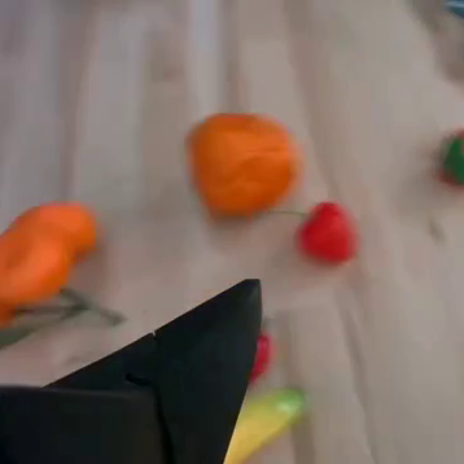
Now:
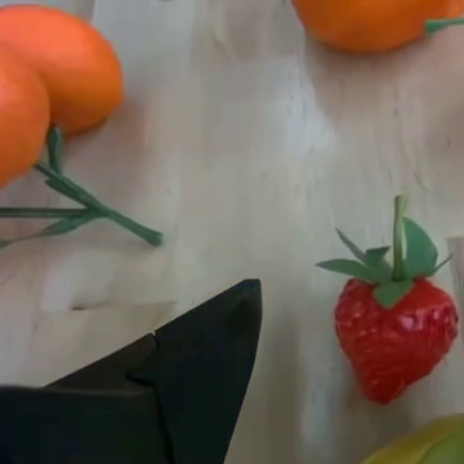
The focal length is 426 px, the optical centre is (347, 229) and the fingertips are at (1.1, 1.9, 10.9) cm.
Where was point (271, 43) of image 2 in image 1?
[184, 207]
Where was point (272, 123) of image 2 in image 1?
[186, 252]
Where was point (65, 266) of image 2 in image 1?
[66, 339]
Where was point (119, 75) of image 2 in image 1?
[97, 229]
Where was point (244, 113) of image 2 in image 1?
[169, 248]
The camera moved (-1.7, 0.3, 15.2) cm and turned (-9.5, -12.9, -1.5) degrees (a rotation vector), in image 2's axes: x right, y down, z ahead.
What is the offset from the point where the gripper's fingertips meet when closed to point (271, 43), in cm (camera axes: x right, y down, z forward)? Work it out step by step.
In image 1: (184, 207)
Lens distortion: small
Without the rotation = (184, 207) rotated by (9.5, 12.9, 1.5) degrees = (286, 135)
Shift in y = 135 - 43 = 92 px
Pixels from centre = 135 - 229 = -94 px
Depth = (focal length · move down - pixels from centre · move ahead) / shift = (426 · 0.3 - (-94) · 15.2) / 92 = (127.8 - (-1428.8)) / 92 = 1556.6 / 92 = 16.9 cm
Right of the camera = (x - centre x) · depth / focal length = (271 - 347) · 16.9 / 426 = -3.0 cm
Down from the camera = (y - centre y) · depth / focal length = (43 - 229) · 16.9 / 426 = -7.4 cm
Offset = (right, down, depth) - fingertips = (-3.0, -7.4, 16.9) - (1.1, 1.9, 10.9) = (-4.1, -9.3, 6.0) cm
If I closed now, would that point be between the fingertips? no
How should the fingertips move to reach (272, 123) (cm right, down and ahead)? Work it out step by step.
In image 1: (186, 252)
Lens distortion: small
Without the rotation = (186, 252) rotated by (9.5, 12.9, 1.5) degrees = (289, 179)
Shift in y = 179 - 123 = 56 px
Pixels from centre = 179 - 229 = -50 px
Depth = (focal length · move down - pixels from centre · move ahead) / shift = (426 · 0.3 - (-50) · 15.2) / 56 = (127.8 - (-760)) / 56 = 887.8 / 56 = 15.9 cm
Right of the camera = (x - centre x) · depth / focal length = (272 - 347) · 15.9 / 426 = -2.8 cm
Down from the camera = (y - centre y) · depth / focal length = (123 - 229) · 15.9 / 426 = -4.0 cm
Offset = (right, down, depth) - fingertips = (-2.8, -4.0, 15.9) - (1.1, 1.9, 10.9) = (-3.9, -5.9, 5.0) cm
If I closed now, would that point be between the fingertips? no
